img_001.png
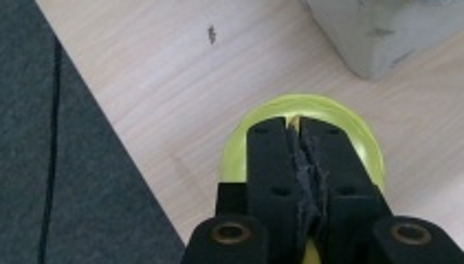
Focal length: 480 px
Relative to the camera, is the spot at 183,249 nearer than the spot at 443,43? nope
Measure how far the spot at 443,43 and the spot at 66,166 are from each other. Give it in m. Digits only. 0.923
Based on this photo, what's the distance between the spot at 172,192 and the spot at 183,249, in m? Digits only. 0.671
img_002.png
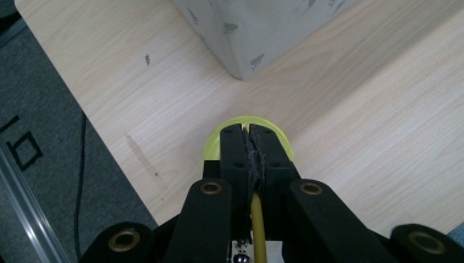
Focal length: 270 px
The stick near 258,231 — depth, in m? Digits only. 0.078
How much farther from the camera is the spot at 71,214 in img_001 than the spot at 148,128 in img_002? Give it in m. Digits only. 0.746
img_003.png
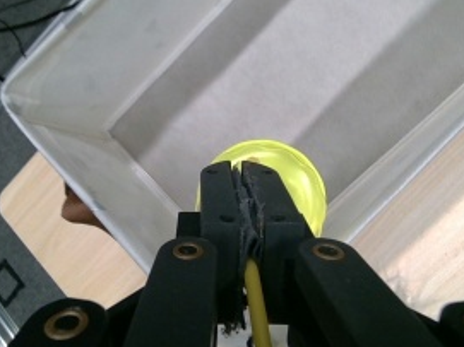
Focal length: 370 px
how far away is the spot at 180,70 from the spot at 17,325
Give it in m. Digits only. 1.139
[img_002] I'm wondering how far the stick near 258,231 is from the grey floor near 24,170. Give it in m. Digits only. 1.261
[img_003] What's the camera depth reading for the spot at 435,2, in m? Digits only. 0.429
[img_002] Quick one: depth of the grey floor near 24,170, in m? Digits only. 1.016
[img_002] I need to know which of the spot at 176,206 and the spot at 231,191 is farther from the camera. spot at 176,206
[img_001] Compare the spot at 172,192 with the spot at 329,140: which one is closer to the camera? spot at 329,140
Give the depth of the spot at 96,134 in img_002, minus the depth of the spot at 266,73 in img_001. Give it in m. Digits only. 0.625
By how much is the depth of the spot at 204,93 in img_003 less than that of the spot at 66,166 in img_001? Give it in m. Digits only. 0.634
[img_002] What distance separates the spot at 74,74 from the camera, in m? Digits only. 0.360
